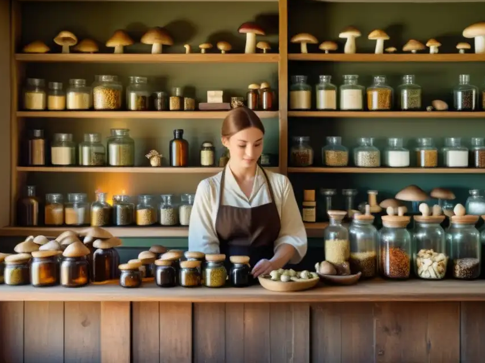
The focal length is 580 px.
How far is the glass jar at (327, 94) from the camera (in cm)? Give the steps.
Endpoints: (326, 74), (326, 110)
True size ≈ 21.6 cm
Size in pixels = 110 − 74 = 36 px
Distance = focal length × true size ÷ size in pixels = 580 × 21.6 ÷ 36 = 348.0 cm
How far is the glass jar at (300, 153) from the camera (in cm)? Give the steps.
Endpoints: (301, 136), (301, 166)
True size ≈ 18.8 cm
Size in pixels = 166 − 136 = 30 px
Distance = focal length × true size ÷ size in pixels = 580 × 18.8 ÷ 30 = 363.5 cm
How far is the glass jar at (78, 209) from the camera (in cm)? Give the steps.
Endpoints: (77, 193), (77, 225)
True size ≈ 20.2 cm
Size in pixels = 225 − 193 = 32 px
Distance = focal length × true size ÷ size in pixels = 580 × 20.2 ÷ 32 = 366.1 cm
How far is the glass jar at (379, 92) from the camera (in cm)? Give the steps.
Endpoints: (379, 75), (379, 110)
True size ≈ 21.7 cm
Size in pixels = 110 − 75 = 35 px
Distance = focal length × true size ÷ size in pixels = 580 × 21.7 ÷ 35 = 359.6 cm
